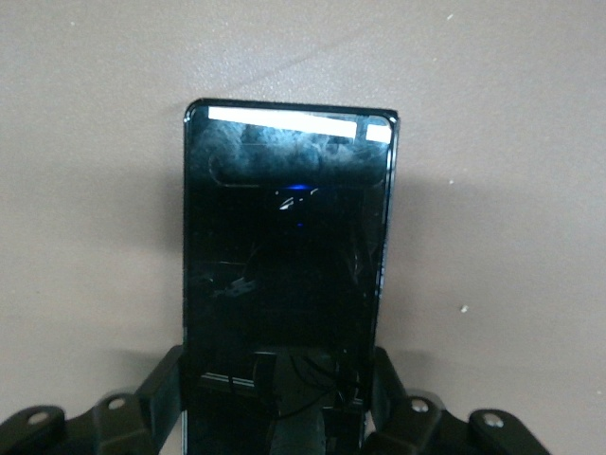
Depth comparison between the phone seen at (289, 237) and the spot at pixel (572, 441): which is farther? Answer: the spot at pixel (572, 441)
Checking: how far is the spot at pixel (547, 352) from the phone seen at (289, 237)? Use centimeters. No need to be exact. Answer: about 11 centimeters
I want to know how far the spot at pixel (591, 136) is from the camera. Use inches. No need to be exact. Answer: about 5 inches
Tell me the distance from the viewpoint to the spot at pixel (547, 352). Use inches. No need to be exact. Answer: about 6 inches
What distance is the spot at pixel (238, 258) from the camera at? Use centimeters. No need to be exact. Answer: about 13 centimeters
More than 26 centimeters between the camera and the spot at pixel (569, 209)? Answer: no
